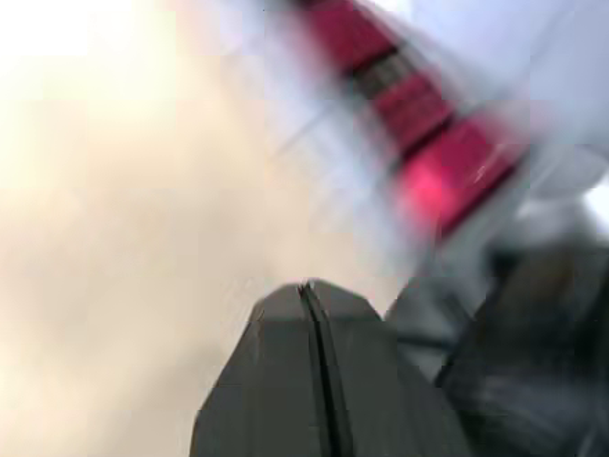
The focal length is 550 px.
depth at the spot at pixel (249, 200) (inches) = 5.3
the spot at pixel (204, 428) distance from viewpoint (inches) = 2.4
lens-to-spot at pixel (287, 424) distance (inches) = 2.4
